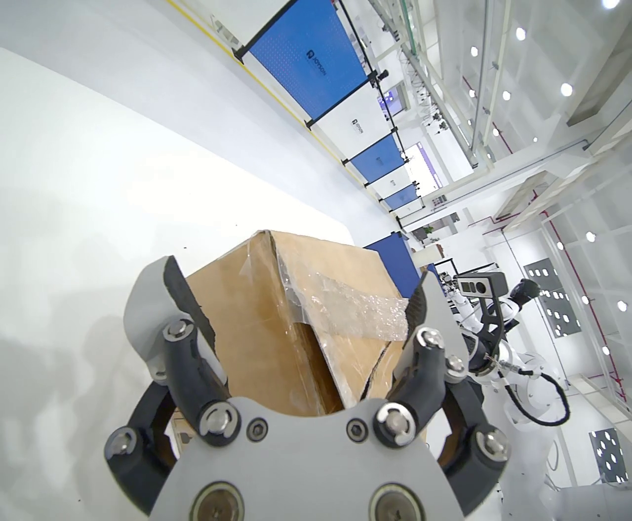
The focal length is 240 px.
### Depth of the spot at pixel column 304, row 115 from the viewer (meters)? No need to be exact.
I'd estimate 3.41 meters.

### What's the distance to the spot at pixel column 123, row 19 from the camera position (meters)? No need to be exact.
1.17 meters, roughly.

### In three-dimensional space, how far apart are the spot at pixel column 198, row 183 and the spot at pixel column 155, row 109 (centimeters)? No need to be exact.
Close to 124 centimeters.

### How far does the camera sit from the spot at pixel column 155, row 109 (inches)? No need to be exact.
About 46 inches.

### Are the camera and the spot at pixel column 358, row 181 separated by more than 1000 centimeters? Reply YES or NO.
NO

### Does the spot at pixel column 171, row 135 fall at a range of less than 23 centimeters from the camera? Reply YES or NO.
NO

